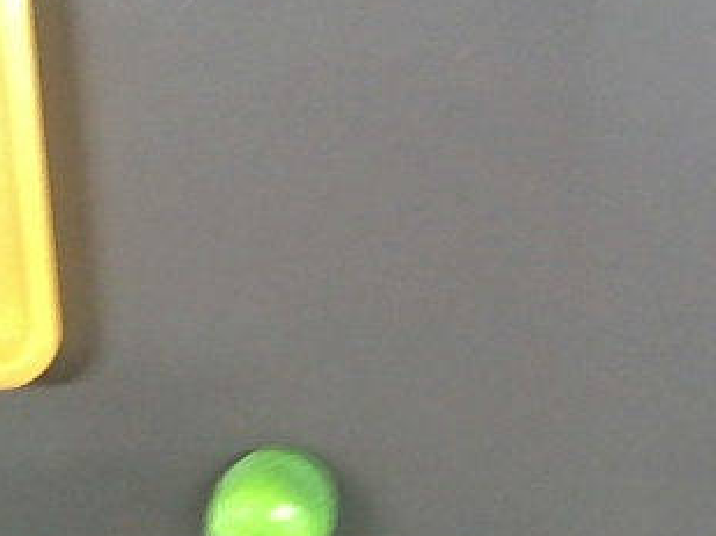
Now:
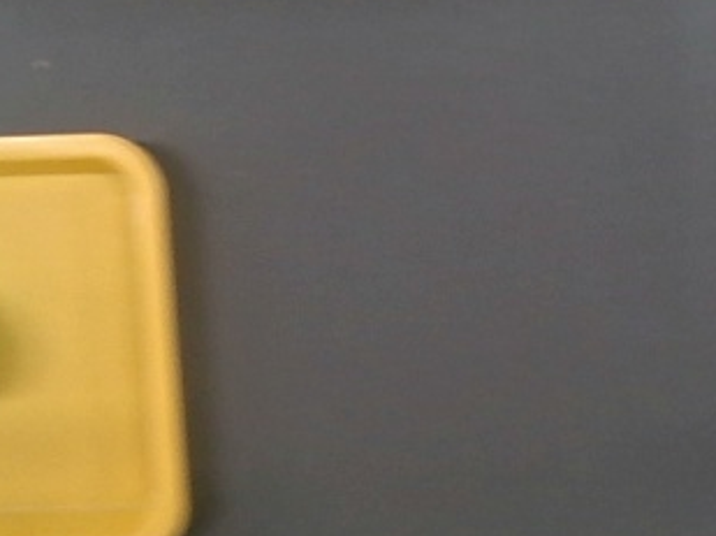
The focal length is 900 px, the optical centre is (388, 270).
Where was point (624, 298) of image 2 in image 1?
[524, 145]
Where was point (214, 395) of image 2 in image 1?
[89, 228]
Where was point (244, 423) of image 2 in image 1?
[120, 259]
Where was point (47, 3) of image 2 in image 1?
out of view
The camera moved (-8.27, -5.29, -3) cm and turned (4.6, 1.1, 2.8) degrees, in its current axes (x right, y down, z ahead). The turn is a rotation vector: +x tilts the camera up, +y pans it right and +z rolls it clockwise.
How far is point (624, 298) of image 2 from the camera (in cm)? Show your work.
In image 1: (524, 145)
Lens distortion: small
Without the rotation = (524, 145) rotated by (-4.6, -1.1, -2.8) degrees = (501, 212)
Parallax in x = 501 - 624 = -123 px
Pixels from centre = 501 - 388 = 113 px
Depth = (focal length * move right - pixels from centre * move ahead) / parallax = (900 * (-8.27) - 113 * (-3)) / (-123) = (-7443 - (-339)) / (-123) = -7104 / (-123) = 57.8 cm
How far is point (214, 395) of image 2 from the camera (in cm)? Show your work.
In image 1: (89, 228)
Lens distortion: small
Without the rotation = (89, 228) rotated by (-4.6, -1.1, -2.8) degrees = (70, 315)
Parallax in x = 70 - 214 = -144 px
Pixels from centre = 70 - 388 = -318 px
Depth = (focal length * move right - pixels from centre * move ahead) / parallax = (900 * (-8.27) - (-318) * (-3)) / (-144) = (-7443 - 954) / (-144) = -8397 / (-144) = 58.3 cm
